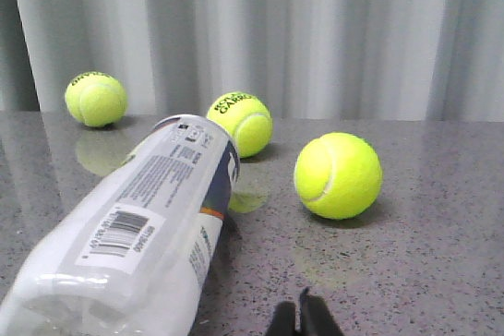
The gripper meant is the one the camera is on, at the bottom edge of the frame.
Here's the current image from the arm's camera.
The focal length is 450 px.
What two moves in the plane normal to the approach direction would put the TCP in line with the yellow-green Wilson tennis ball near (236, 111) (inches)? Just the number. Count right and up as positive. (-2.1, +0.4)
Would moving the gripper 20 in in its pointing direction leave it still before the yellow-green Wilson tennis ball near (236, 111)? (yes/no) no
